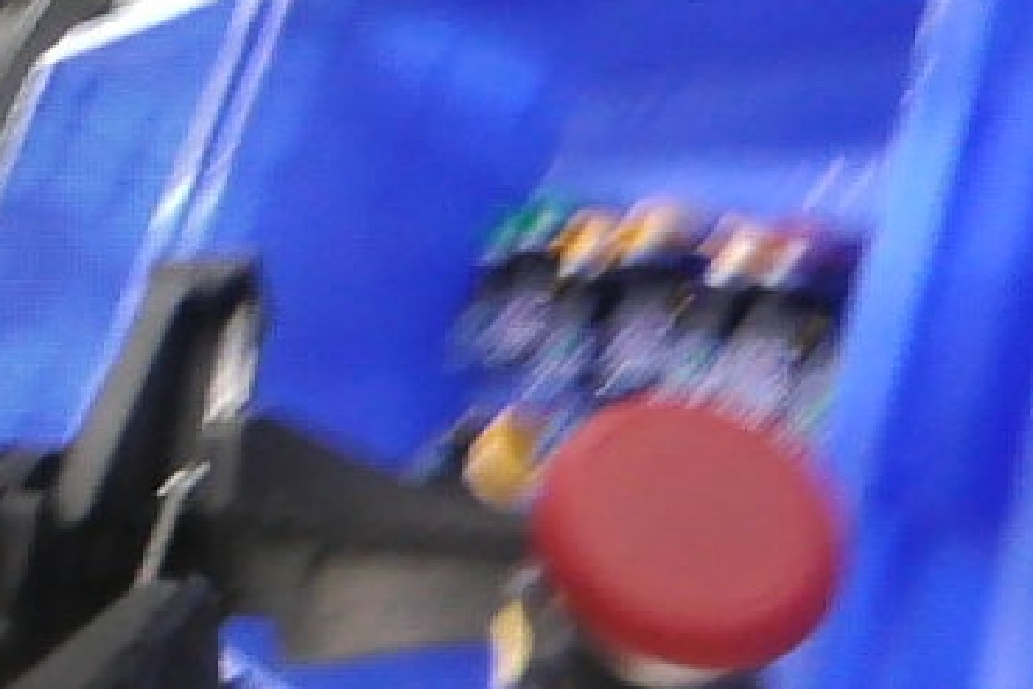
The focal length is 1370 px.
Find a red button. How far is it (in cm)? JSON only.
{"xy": [687, 530], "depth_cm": 15.3}
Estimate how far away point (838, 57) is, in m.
0.527
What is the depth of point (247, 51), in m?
0.645
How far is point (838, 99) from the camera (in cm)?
52.5
